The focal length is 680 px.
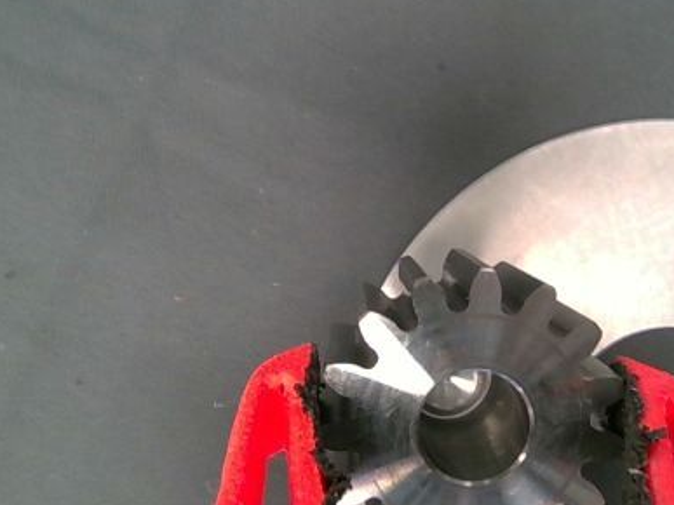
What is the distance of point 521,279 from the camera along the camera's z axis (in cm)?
9.3

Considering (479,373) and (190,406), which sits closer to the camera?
(479,373)

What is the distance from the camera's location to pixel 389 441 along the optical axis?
88mm

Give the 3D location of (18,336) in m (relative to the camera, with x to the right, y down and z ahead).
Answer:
(-0.066, 0.017, 0.148)

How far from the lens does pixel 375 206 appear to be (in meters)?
0.144

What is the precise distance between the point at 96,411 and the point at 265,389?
0.075 metres

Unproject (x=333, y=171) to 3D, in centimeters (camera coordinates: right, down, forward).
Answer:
(-0.1, -1.7, 14.4)

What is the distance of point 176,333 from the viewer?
0.147m

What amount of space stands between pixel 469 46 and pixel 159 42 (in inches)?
2.61

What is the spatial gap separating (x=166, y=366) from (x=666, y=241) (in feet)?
0.352

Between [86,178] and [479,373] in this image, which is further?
[86,178]

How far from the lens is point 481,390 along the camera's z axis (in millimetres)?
95

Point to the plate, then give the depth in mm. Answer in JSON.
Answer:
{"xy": [645, 220], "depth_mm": 135}

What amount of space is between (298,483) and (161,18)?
0.107 m

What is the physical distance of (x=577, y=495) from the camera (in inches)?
3.52

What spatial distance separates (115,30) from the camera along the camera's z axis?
14.5 cm

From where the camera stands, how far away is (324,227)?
0.145 meters
